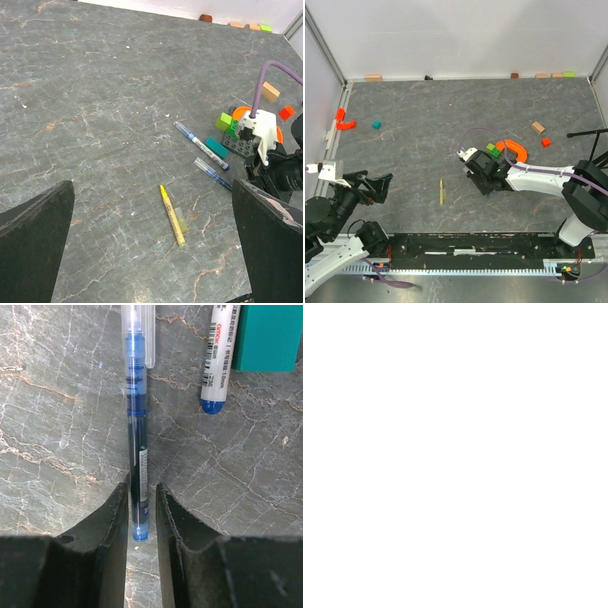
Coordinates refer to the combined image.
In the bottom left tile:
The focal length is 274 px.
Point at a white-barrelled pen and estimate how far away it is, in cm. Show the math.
Position in the image: (216, 355)
Opposite edges: (206, 357), (231, 361)
Apparent size = sqrt((231 - 206)^2 + (361 - 357)^2) = 25 px
Physical size ≈ 1.1 cm
Distance = focal length * physical size / apparent size = 274 * 1.1 / 25 = 12.1 cm
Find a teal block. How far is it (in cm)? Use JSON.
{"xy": [266, 333], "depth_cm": 11.5}
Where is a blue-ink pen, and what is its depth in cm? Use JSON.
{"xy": [137, 425], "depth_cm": 13.2}
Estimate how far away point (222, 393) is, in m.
0.124
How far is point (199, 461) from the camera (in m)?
0.150
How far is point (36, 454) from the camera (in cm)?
14.3
